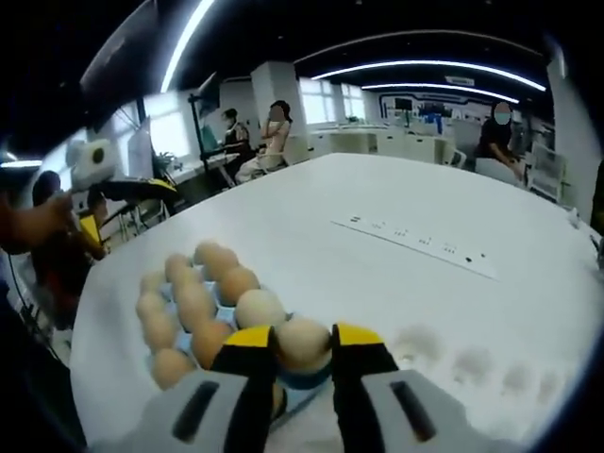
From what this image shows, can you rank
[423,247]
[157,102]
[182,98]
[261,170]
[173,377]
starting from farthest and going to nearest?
1. [182,98]
2. [157,102]
3. [261,170]
4. [423,247]
5. [173,377]

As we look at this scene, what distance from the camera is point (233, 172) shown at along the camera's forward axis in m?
2.060

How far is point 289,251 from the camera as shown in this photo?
11.28 inches

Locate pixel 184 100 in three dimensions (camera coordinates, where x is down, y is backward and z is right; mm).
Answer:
(-2782, -2902, -2516)

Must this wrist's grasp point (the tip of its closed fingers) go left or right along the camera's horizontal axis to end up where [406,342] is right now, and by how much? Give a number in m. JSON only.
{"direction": "right", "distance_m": 0.079}

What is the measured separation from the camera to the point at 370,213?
0.349 meters

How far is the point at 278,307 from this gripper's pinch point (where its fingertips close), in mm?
39

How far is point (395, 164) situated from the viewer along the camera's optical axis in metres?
0.639

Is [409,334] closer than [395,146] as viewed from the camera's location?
Yes

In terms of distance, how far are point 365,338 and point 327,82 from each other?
20.221 ft

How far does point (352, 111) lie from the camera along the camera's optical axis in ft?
16.808

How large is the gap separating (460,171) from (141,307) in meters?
0.887

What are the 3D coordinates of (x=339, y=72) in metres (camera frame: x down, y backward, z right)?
(-4.329, -3.982, 0.946)

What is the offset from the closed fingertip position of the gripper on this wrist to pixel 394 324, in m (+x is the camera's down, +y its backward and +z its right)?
(0.031, -0.031, 0.073)

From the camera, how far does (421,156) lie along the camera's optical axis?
191.4 centimetres

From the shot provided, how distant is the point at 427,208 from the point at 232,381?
1.336ft

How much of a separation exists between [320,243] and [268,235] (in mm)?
96

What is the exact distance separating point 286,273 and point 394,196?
0.298 m

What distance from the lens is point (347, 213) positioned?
1.181 feet

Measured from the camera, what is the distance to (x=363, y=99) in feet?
16.617

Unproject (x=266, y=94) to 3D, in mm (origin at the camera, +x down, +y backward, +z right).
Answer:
(-2950, -3440, -803)

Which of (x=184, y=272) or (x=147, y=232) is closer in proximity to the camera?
(x=184, y=272)

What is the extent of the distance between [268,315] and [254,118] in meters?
4.865

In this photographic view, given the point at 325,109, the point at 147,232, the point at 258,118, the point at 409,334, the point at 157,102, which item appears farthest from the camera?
the point at 325,109

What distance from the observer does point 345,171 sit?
0.620 meters

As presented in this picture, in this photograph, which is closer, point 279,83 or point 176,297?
point 176,297

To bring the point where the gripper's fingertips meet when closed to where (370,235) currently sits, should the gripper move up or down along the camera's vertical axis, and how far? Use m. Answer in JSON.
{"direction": "up", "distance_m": 0.051}
